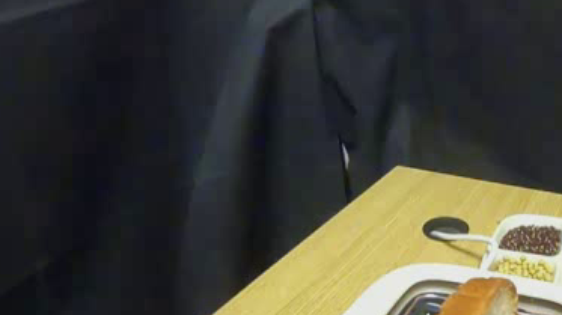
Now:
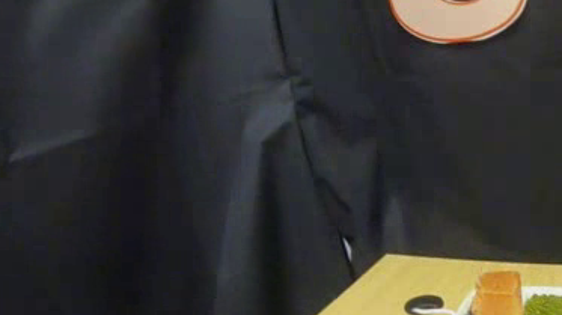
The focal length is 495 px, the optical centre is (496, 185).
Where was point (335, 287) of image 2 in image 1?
[331, 198]
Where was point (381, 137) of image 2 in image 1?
[405, 41]
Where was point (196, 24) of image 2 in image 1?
out of view
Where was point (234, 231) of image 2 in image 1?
[222, 130]
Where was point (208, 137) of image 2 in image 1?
[210, 21]
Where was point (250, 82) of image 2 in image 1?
out of view
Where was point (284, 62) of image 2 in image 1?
out of view
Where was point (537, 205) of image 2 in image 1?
out of view
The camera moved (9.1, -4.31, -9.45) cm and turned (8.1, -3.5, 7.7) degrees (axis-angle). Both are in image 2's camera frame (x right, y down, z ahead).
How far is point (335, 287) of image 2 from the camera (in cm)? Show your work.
In image 1: (331, 198)
Lens distortion: too large to triangulate
Estimated depth ≈ 103.9 cm
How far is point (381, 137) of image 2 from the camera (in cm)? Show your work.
In image 1: (405, 41)
Lens distortion: too large to triangulate
Estimated depth ≈ 99.2 cm
